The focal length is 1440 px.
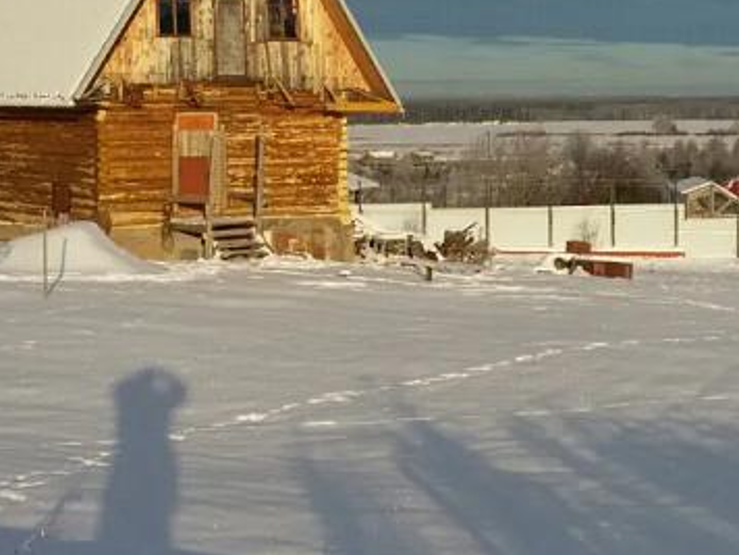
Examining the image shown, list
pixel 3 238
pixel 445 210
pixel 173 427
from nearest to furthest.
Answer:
1. pixel 173 427
2. pixel 3 238
3. pixel 445 210

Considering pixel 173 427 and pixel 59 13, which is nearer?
pixel 173 427

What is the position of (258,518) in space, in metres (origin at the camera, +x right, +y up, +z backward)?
(-0.60, -1.32, -8.16)

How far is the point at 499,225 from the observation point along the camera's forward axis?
1664 inches

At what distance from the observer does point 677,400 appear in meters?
12.4

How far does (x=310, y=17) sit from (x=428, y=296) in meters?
6.83

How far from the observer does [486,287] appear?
74.9ft

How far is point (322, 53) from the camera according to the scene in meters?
25.6

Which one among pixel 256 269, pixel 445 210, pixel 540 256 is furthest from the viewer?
pixel 445 210

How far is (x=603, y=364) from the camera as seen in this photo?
47.2ft

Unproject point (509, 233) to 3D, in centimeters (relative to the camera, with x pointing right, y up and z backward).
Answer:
(411, 127, -4221)

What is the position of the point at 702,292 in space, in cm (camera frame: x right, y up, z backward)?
(564, -26, -2412)

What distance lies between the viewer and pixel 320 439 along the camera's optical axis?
10542 millimetres

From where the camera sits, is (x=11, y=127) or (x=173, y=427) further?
(x=11, y=127)

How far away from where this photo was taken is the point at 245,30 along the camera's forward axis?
977 inches

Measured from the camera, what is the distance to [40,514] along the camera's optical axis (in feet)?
26.5

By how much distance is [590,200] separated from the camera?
61063 mm

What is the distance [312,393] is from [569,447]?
9.58 ft

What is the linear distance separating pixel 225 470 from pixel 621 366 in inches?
236

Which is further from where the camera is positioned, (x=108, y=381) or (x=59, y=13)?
(x=59, y=13)

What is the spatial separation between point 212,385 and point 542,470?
402cm

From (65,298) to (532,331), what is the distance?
5.54m

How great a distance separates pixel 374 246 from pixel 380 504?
66.2 feet
